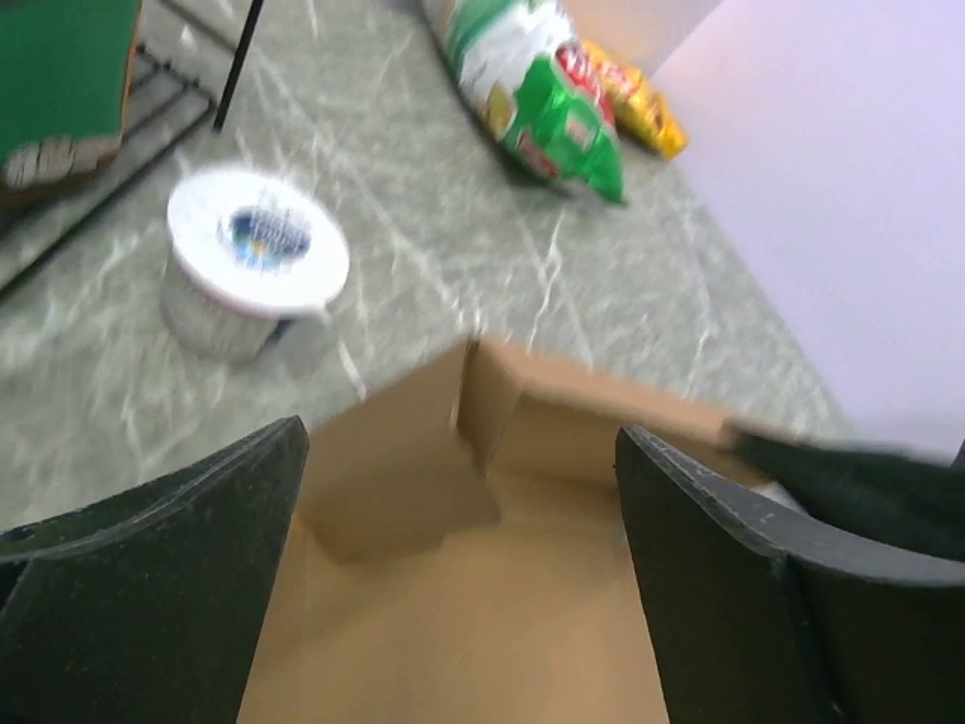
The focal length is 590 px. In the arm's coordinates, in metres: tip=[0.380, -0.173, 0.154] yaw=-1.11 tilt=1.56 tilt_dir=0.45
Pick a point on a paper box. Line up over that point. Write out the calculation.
Paper box: pixel (457, 587)
Where the gripper would land: (278, 582)
Error right in the picture ~ 0.087 m
Error up in the picture ~ 0.015 m
Picture right, in the arm's axes = (cos(yaw), sin(yaw)) = (cos(-1.11), sin(-1.11)) = (0.445, -0.896)
Picture up, in the arm's axes = (-sin(yaw), cos(yaw)) = (0.896, 0.445)
Move = error right * picture right + error up * picture up = 0.087 * (0.445, -0.896) + 0.015 * (0.896, 0.445) = (0.052, -0.071) m
New position = tip + move = (0.380, -0.173) + (0.052, -0.071) = (0.432, -0.244) m
Length of the move = sqrt(0.052**2 + (-0.071)**2) = 0.088 m
Lined up before the move (within 0.02 m)? 0.088 >= 0.02, so no
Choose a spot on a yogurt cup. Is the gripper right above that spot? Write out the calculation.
Yogurt cup: pixel (260, 255)
Where the gripper would land: (278, 582)
Error right in the picture ~ -0.053 m
Error up in the picture ~ 0.101 m
Picture right, in the arm's axes = (cos(yaw), sin(yaw)) = (cos(-1.11), sin(-1.11)) = (0.445, -0.896)
Picture up, in the arm's axes = (-sin(yaw), cos(yaw)) = (0.896, 0.445)
Move = error right * picture right + error up * picture up = -0.053 * (0.445, -0.896) + 0.101 * (0.896, 0.445) = (0.067, 0.092) m
New position = tip + move = (0.380, -0.173) + (0.067, 0.092) = (0.447, -0.081) m
Length of the move = sqrt(0.067**2 + 0.092**2) = 0.114 m
Lined up (within 0.02 m)? 0.114 >= 0.02, so no
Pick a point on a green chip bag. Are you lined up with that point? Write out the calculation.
Green chip bag: pixel (520, 67)
Where the gripper would land: (278, 582)
Error right in the picture ~ 0.071 m
Error up in the picture ~ 0.375 m
Picture right, in the arm's axes = (cos(yaw), sin(yaw)) = (cos(-1.11), sin(-1.11)) = (0.445, -0.896)
Picture up, in the arm's axes = (-sin(yaw), cos(yaw)) = (0.896, 0.445)
Move = error right * picture right + error up * picture up = 0.071 * (0.445, -0.896) + 0.375 * (0.896, 0.445) = (0.368, 0.103) m
New position = tip + move = (0.380, -0.173) + (0.368, 0.103) = (0.748, -0.070) m
Length of the move = sqrt(0.368**2 + 0.103**2) = 0.382 m
Lined up (within 0.02 m)? 0.382 >= 0.02, so no
